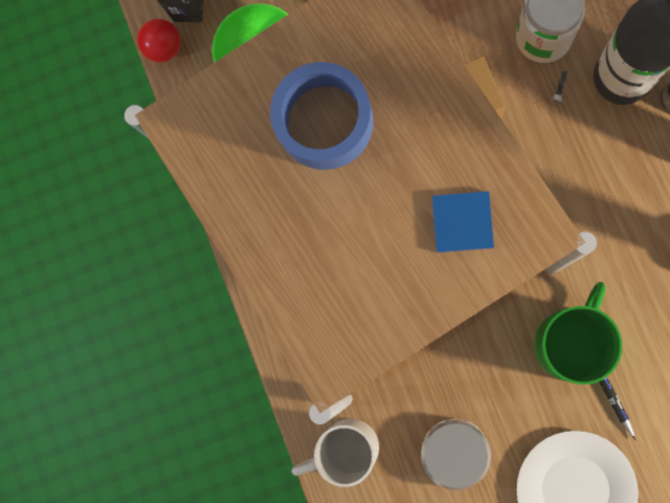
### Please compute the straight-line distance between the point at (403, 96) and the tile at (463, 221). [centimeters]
14.3cm

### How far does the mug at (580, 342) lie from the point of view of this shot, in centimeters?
121.8cm

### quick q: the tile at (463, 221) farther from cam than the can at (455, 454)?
nope

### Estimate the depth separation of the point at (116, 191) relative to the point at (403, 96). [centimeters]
119.0cm

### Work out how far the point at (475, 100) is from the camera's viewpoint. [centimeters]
98.5cm

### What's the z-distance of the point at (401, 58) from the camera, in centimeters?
99.6cm

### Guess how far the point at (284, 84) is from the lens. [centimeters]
95.6cm

